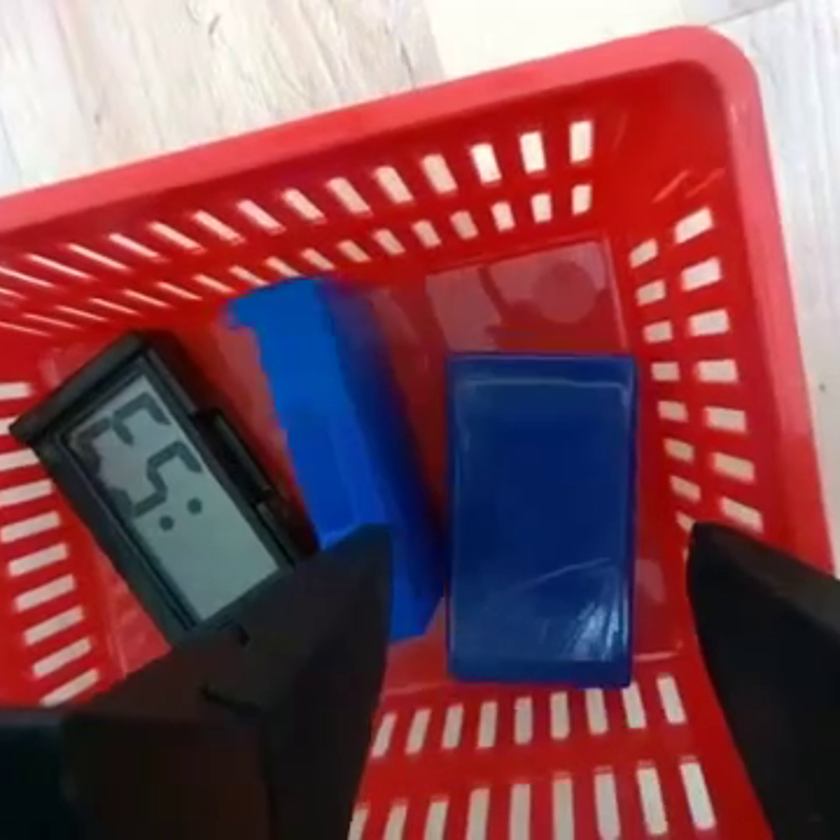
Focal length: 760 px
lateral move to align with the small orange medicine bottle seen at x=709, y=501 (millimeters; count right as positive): not in frame
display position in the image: x=159, y=488
